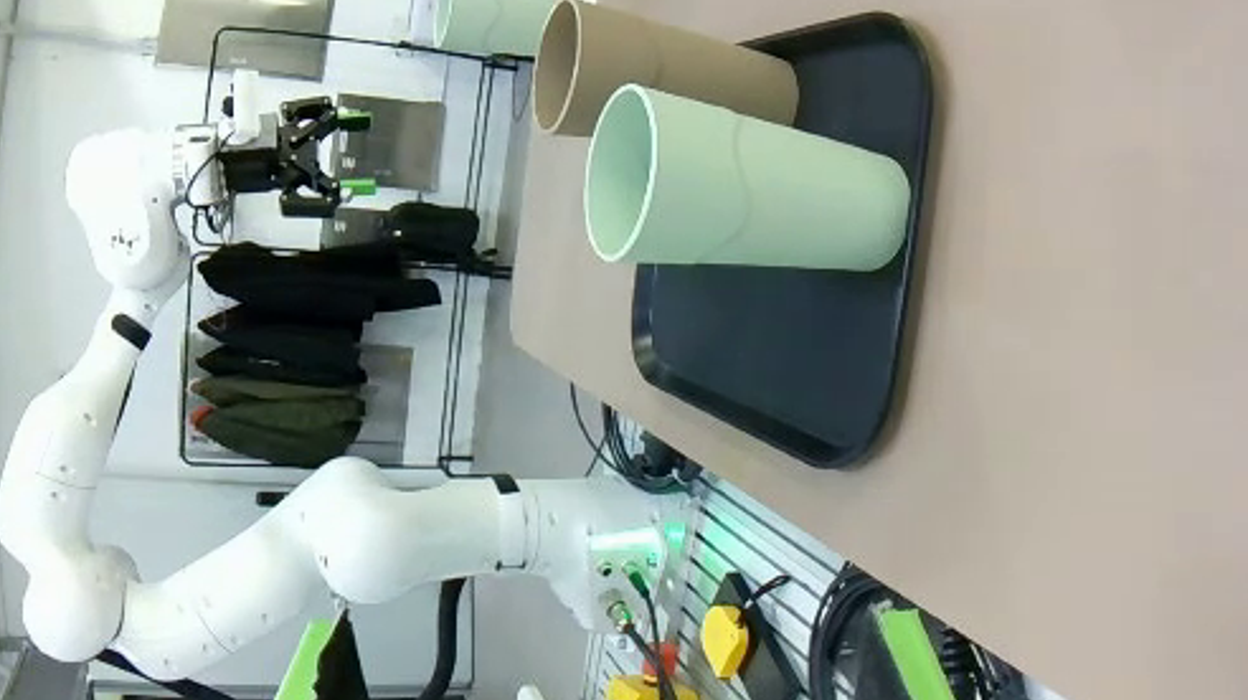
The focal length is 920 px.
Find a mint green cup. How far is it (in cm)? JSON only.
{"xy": [693, 183], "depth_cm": 40.9}
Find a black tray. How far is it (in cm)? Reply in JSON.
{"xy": [777, 351], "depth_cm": 59.3}
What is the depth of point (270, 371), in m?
3.808
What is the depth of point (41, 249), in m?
3.638
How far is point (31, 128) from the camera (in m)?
3.539
